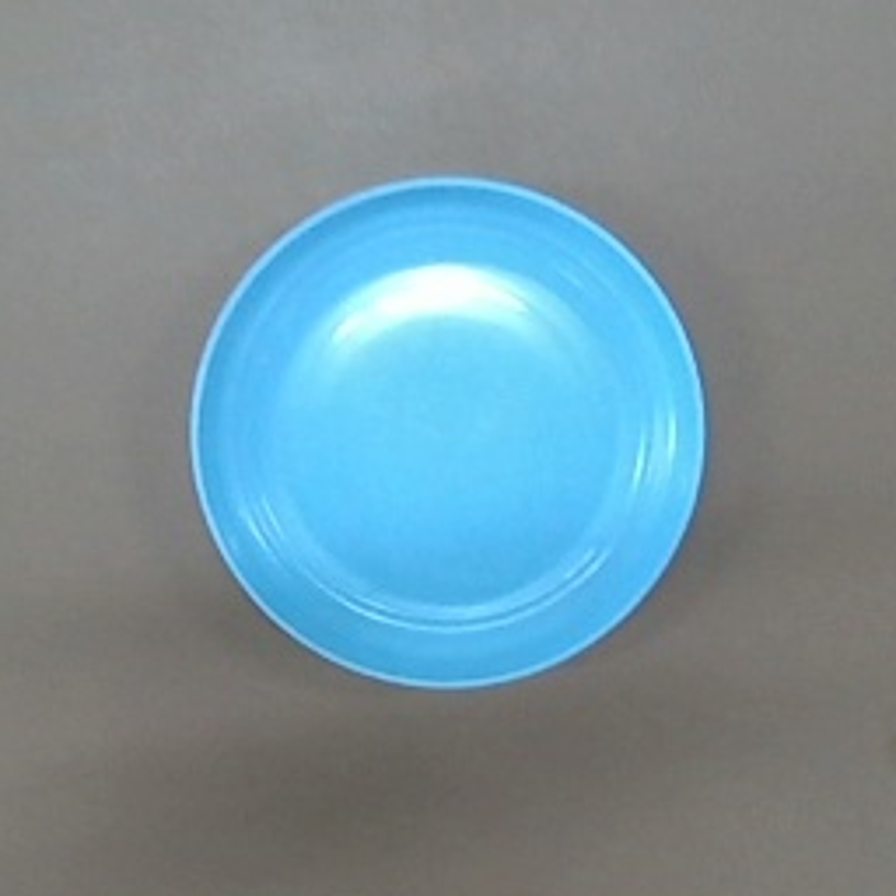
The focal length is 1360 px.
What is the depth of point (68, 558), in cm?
55.6
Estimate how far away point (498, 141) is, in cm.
53.0
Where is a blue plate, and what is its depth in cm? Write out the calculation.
Position in the image: (446, 390)
Opposite edges: (194, 432), (701, 432)
Size in pixels = 701 - 194 = 507 px
Physical size ~ 19.6 cm
Distance = focal length * physical size / size in pixels = 1360 * 19.6 / 507 = 52.6 cm
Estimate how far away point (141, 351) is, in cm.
54.3
